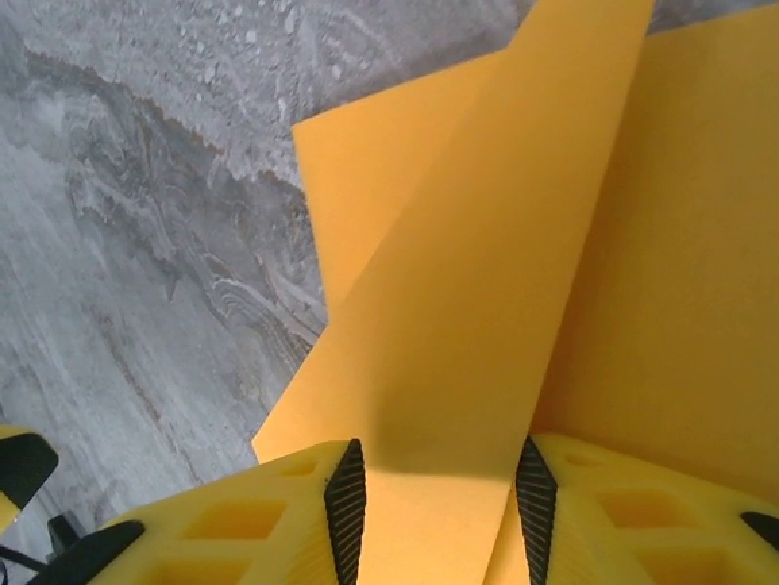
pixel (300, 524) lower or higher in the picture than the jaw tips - Lower.
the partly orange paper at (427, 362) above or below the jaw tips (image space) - Above.
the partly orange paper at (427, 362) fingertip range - 0.7 inches.
